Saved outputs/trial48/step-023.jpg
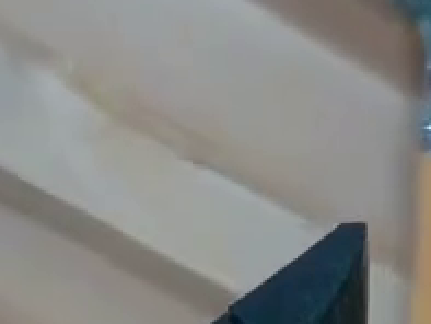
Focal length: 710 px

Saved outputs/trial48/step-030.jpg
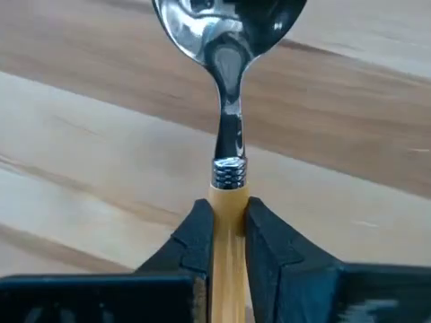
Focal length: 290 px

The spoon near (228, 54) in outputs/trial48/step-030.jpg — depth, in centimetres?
8.7 cm

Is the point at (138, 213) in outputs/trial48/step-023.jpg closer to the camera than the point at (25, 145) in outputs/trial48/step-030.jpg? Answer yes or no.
No

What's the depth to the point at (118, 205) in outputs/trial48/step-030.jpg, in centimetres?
15.0 cm

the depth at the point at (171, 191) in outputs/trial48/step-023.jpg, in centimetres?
24.1 cm

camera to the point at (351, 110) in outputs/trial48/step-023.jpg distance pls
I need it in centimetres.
21.2 cm

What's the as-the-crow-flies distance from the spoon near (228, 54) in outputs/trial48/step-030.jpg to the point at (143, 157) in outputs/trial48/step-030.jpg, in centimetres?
7.1 cm

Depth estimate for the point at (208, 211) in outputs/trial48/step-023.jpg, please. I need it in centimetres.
23.9 cm

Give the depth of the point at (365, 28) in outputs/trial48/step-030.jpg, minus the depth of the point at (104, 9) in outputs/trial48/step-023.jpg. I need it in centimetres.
-11.5 cm

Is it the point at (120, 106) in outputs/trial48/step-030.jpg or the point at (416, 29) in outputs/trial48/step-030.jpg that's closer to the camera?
The point at (416, 29) in outputs/trial48/step-030.jpg

